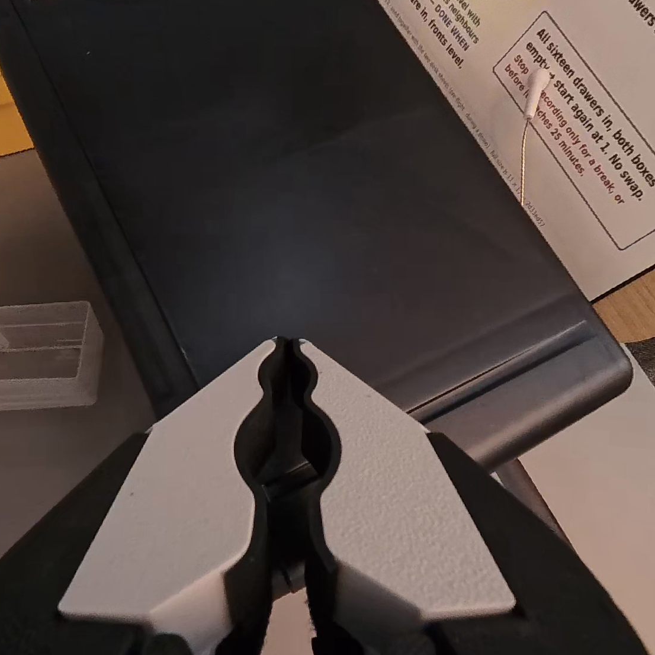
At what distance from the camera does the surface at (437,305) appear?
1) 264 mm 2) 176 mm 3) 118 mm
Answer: 2) 176 mm
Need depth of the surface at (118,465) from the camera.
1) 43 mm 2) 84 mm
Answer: 2) 84 mm
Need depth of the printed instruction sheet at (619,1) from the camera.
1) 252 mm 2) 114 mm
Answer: 1) 252 mm
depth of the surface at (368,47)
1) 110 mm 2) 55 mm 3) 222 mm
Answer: 3) 222 mm
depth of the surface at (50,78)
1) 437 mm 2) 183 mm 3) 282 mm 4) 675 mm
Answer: 2) 183 mm
